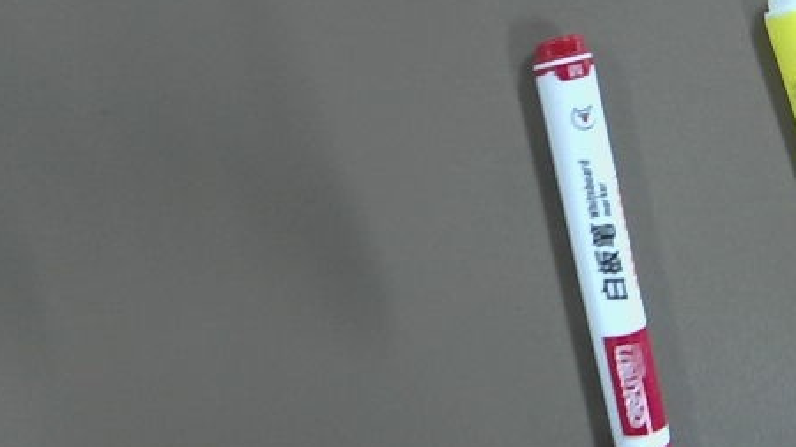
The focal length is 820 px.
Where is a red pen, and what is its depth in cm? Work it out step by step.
Location: (577, 135)
Opposite edges: (586, 305), (638, 294)
Apparent size = √((638 − 586)² + (305 − 294)²) = 53 px
Real size ≈ 1.4 cm
Depth = focal length × real size ÷ apparent size = 820 × 1.4 ÷ 53 = 21.7 cm
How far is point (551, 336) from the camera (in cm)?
23.4
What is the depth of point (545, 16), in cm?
23.0
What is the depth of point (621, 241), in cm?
22.1
